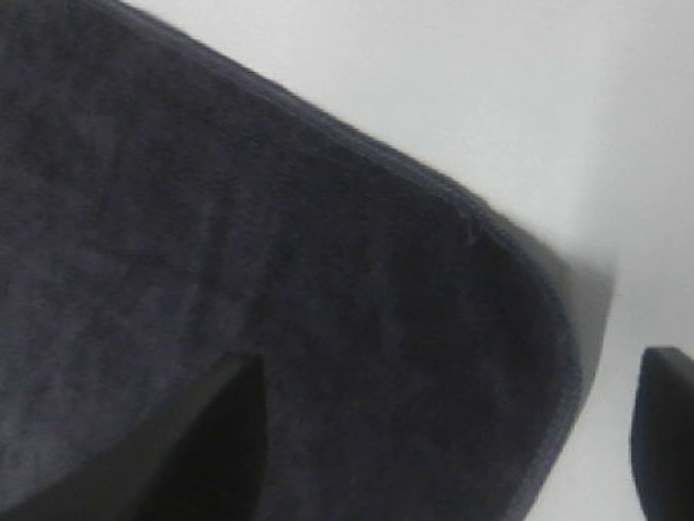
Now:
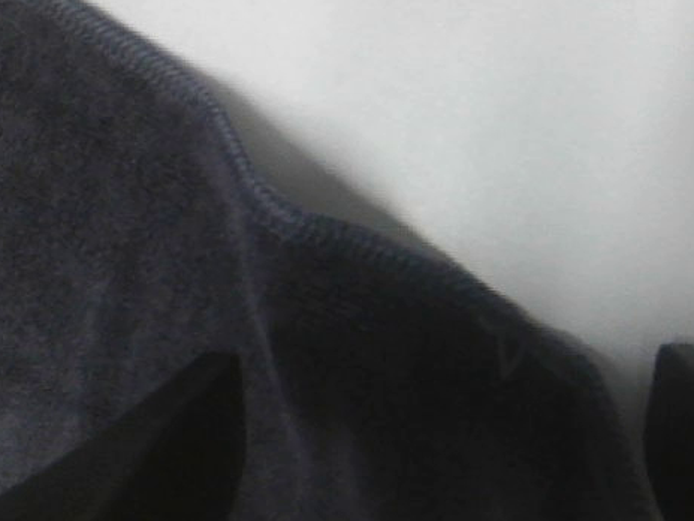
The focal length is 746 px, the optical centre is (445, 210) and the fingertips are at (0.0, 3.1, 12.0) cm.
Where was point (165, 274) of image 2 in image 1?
[247, 194]
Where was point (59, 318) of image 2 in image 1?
[183, 226]
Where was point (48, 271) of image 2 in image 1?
[175, 199]
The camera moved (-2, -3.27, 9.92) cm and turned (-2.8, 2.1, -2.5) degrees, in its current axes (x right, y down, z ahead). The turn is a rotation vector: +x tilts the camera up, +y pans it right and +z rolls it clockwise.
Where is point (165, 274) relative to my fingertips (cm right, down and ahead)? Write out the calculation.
In image 1: (247, 194)
Lens distortion: small
With the camera's turn undone = (247, 194) rotated by (2.8, -2.1, 2.5) degrees = (219, 148)
Shift in y = 148 - 274 = -126 px
Pixels from centre = 148 - 210 = -62 px
Depth = (focal length × move down - pixels from centre × move ahead) / shift = (746 × (-3.27) - (-62) × 9.92) / (-126) = (-2439.42 - (-615.04)) / (-126) = -1824.38 / (-126) = 14.5 cm
Right of the camera = (x - centre x) × depth / focal length = (165 - 445) × 14.5 / 746 = -5.4 cm
Down from the camera = (y - centre y) × depth / focal length = (274 - 210) × 14.5 / 746 = 1.2 cm
From the fingertips = (right, down, depth) - fingertips = (-5.4, 1.2, 14.5) - (0.0, 3.1, 12.0) = (-5.4, -1.9, 2.5) cm
Is that point where the fingertips would close? no
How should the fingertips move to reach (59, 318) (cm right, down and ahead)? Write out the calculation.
In image 1: (183, 226)
Lens distortion: small
With the camera's turn undone = (183, 226) rotated by (2.8, -2.1, 2.5) degrees = (152, 177)
Shift in y = 177 - 318 = -141 px
Pixels from centre = 177 - 210 = -33 px
Depth = (focal length × move down - pixels from centre × move ahead) / shift = (746 × (-3.27) - (-33) × 9.92) / (-141) = (-2439.42 - (-327.36)) / (-141) = -2112.06 / (-141) = 15.0 cm
Right of the camera = (x - centre x) × depth / focal length = (59 - 445) × 15.0 / 746 = -7.8 cm
Down from the camera = (y - centre y) × depth / focal length = (318 - 210) × 15.0 / 746 = 2.2 cm
From the fingertips = (right, down, depth) - fingertips = (-7.8, 2.2, 15.0) - (0.0, 3.1, 12.0) = (-7.8, -0.9, 3.0) cm
Is that point where the fingertips would close? no
